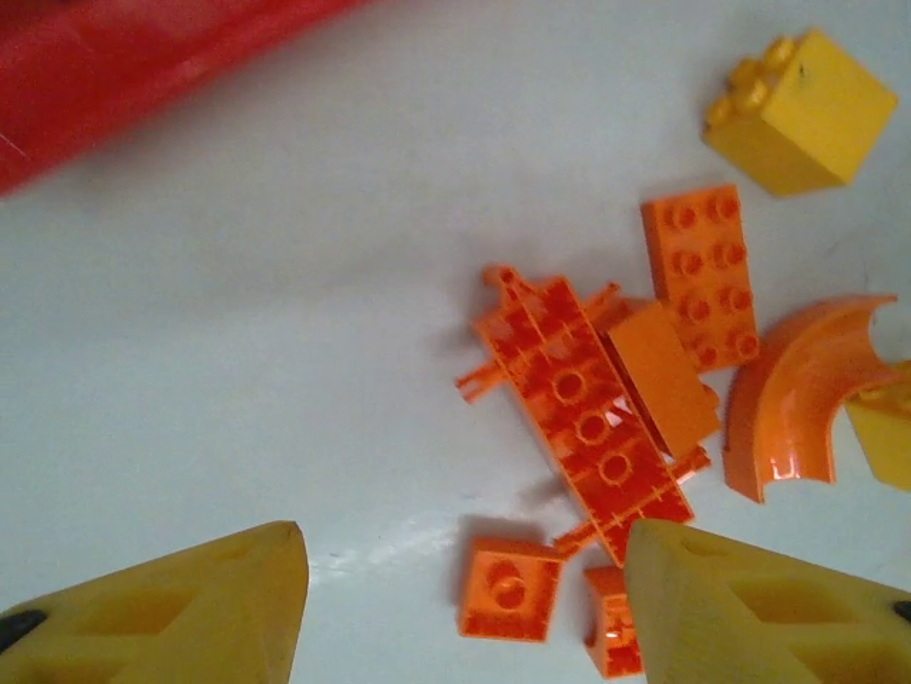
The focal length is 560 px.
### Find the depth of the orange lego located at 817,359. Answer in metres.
0.20 m

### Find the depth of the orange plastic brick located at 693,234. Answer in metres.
0.19 m

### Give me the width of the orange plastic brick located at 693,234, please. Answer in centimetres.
3 cm

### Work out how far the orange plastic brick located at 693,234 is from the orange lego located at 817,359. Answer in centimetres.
7 cm

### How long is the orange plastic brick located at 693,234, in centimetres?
6 cm

